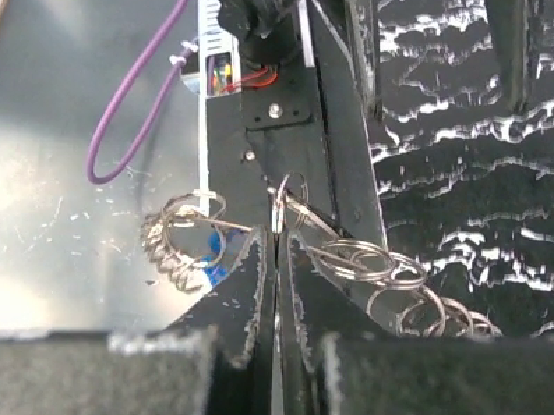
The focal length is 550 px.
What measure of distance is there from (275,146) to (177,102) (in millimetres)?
129

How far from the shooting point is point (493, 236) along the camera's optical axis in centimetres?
47.9

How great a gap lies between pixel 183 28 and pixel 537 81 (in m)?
0.39

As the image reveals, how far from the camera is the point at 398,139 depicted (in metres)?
0.53

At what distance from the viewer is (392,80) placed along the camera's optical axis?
0.56 m

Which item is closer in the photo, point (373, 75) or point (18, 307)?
point (373, 75)

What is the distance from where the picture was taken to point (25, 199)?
1.897 feet

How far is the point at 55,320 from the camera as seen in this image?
1.704 ft

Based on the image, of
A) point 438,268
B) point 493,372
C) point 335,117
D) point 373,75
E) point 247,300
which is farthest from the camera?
point 335,117

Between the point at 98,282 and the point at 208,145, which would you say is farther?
the point at 208,145

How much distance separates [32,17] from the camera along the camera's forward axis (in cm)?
68.7

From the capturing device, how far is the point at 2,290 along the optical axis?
54.2 cm

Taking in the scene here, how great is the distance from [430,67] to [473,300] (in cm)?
24.1

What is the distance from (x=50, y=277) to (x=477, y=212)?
0.41 metres

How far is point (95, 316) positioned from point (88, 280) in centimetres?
3.7

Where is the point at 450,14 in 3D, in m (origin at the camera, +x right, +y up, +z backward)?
(0.188, 0.210, -0.576)

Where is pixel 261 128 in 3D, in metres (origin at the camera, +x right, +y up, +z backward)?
(-0.016, 0.081, -0.554)

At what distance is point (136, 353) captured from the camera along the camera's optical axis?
4.0cm

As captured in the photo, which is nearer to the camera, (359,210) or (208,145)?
(359,210)

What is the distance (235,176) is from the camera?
21.34 inches

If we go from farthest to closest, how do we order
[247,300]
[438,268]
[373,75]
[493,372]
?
[438,268] → [373,75] → [247,300] → [493,372]

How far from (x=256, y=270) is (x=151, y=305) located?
1.376 ft

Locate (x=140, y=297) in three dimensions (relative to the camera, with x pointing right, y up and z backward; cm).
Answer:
(-12.6, -8.2, -51.4)
